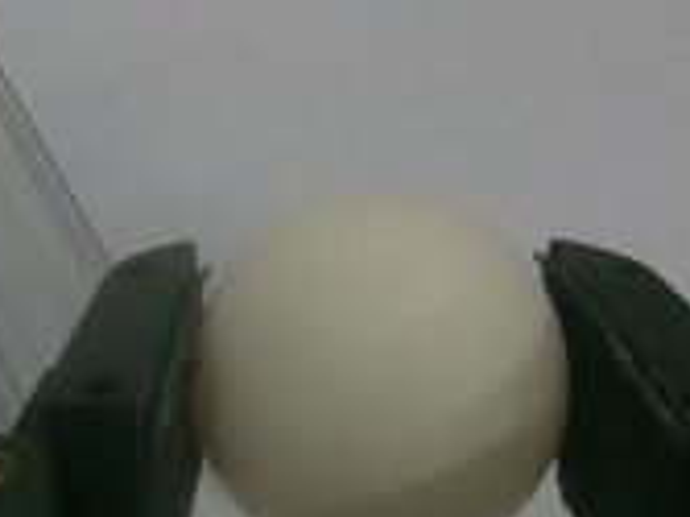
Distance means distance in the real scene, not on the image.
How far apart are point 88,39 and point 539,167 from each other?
0.443 ft

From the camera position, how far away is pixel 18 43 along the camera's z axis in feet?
0.781

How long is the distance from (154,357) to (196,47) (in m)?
0.191

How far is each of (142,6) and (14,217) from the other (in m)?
0.085

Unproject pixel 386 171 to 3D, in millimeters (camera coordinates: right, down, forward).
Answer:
(11, -24, 251)

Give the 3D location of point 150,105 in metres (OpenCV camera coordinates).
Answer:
(-0.053, -0.041, 0.239)

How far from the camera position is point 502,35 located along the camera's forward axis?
301 millimetres

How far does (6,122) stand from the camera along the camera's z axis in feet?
0.433

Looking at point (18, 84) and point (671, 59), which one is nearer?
point (18, 84)

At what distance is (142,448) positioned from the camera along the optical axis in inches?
2.86

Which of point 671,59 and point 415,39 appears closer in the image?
point 415,39

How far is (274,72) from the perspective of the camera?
0.854ft

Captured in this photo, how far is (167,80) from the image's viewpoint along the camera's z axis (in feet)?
0.808

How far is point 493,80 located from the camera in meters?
0.286

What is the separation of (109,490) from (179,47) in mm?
200

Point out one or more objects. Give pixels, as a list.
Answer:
- white ball (378, 378)

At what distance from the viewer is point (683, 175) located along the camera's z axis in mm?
286

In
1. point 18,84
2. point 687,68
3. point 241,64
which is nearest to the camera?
point 18,84
